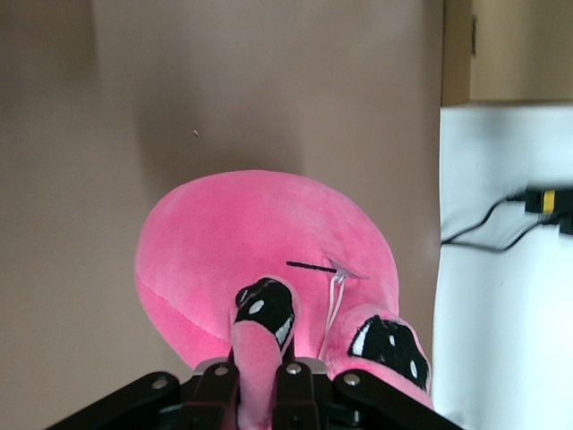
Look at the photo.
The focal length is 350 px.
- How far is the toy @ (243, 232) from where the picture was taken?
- It's 20.8 centimeters away.
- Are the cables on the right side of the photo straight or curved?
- The cables are curved.
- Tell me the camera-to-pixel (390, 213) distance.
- Its depth is about 50.5 centimeters.
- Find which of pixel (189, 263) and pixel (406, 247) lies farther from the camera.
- It would be pixel (406, 247).
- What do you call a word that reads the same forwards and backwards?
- It is called a palindrome.
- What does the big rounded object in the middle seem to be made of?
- Soft, fuzzy fabric
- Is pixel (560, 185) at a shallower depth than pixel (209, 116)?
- no
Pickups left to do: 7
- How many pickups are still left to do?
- 7 pickups
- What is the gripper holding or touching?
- A pink stuffed toy
